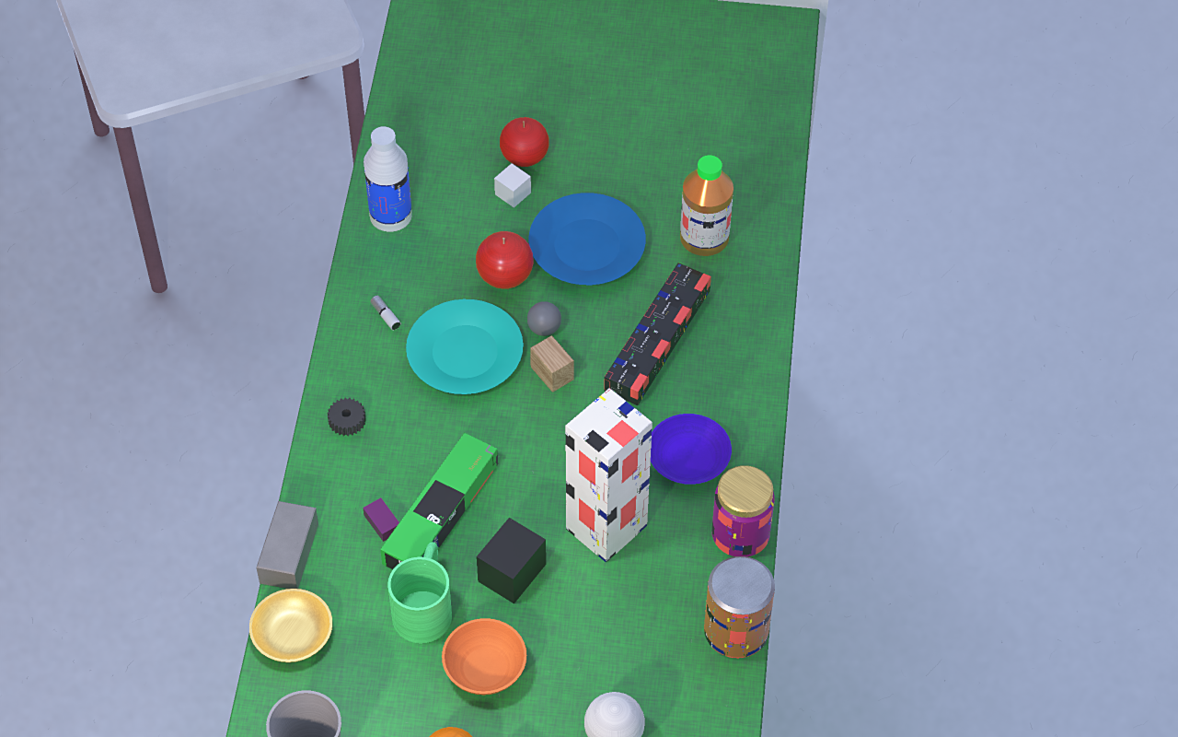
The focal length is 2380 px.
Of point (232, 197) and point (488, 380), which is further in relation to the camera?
point (232, 197)

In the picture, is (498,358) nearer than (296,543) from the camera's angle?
No

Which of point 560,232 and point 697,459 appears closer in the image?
point 697,459

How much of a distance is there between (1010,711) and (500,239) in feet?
4.03

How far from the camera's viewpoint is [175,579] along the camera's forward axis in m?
3.77

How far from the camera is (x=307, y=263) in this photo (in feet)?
13.57

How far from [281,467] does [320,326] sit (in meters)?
0.96

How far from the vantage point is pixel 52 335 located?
4.04m

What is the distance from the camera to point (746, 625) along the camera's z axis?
2641mm

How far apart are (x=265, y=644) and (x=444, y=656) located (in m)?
0.21

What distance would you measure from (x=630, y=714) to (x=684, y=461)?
1.237 ft

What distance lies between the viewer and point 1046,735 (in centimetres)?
362.4

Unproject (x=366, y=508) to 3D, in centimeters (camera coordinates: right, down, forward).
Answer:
(-26.2, 16.5, 279.7)

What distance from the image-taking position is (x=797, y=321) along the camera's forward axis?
4.07 m

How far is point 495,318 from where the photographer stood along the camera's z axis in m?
2.96

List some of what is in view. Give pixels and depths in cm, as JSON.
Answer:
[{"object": "box", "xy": [607, 474], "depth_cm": 262.1}]

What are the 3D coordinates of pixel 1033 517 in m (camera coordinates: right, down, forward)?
(0.720, 0.241, 3.848)

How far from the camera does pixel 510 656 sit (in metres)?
2.70
